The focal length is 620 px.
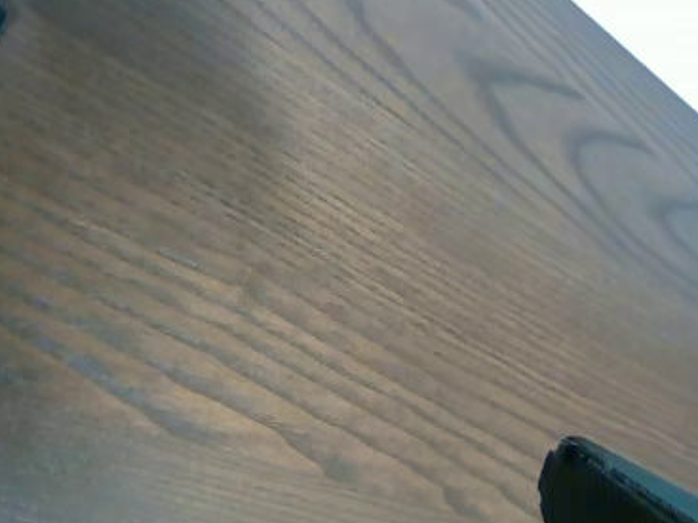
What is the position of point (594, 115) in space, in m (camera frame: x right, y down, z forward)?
(0.168, -0.102, 0.458)

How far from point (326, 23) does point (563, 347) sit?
24.9cm

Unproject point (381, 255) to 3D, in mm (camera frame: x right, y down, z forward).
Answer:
(15, -3, 329)

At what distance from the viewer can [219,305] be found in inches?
10.62

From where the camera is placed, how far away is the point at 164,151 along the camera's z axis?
0.259 meters

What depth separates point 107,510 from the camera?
0.232 meters

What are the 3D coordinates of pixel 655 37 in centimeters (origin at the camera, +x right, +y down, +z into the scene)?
(21.2, -15.8, 46.6)

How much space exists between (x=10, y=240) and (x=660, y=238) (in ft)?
1.480

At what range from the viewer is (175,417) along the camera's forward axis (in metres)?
0.253

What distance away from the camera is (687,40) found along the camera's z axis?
0.464 meters

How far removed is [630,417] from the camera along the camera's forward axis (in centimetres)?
45.2

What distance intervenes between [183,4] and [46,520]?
0.224 meters

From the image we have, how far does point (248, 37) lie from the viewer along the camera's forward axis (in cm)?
29.0

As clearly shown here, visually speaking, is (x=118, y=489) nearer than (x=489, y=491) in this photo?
Yes

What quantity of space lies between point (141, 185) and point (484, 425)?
0.234 metres

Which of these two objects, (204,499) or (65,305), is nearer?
(65,305)

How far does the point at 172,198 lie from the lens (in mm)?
260

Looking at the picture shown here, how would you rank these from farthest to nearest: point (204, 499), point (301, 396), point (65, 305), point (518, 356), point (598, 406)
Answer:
point (598, 406), point (518, 356), point (301, 396), point (204, 499), point (65, 305)

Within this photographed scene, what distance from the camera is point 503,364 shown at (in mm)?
379

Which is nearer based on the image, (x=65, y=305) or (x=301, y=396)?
(x=65, y=305)

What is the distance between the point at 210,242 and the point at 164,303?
0.114ft

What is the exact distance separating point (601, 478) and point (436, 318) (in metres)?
0.263

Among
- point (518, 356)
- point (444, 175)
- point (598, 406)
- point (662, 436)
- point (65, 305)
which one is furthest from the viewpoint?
point (662, 436)
